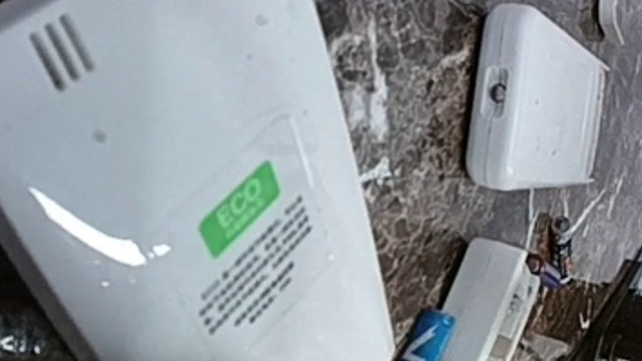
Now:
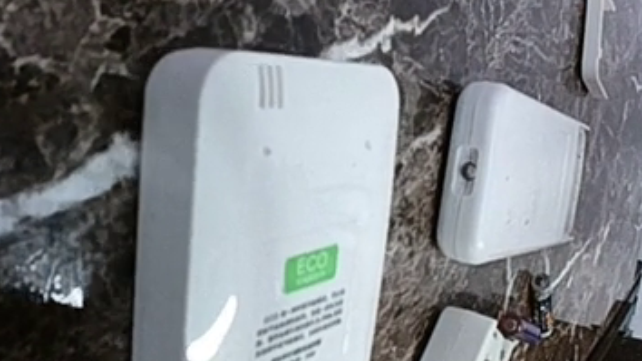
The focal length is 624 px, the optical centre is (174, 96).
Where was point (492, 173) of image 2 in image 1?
[522, 95]
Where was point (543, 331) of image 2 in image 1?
[562, 276]
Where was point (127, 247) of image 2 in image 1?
hidden
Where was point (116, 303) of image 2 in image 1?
hidden
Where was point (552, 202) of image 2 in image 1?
[576, 136]
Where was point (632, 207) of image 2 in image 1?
out of view
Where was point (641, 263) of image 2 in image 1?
out of view
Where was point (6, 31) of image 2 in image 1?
out of view
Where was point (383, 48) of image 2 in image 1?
out of view
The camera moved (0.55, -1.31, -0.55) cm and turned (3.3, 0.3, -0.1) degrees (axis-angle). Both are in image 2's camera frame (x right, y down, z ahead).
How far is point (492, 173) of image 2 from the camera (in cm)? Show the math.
Match in image 1: (522, 95)
Lens distortion: too large to triangulate
Depth ≈ 16.0 cm
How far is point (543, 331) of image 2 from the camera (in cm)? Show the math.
Match in image 1: (562, 276)
Lens distortion: too large to triangulate
Depth ≈ 25.6 cm
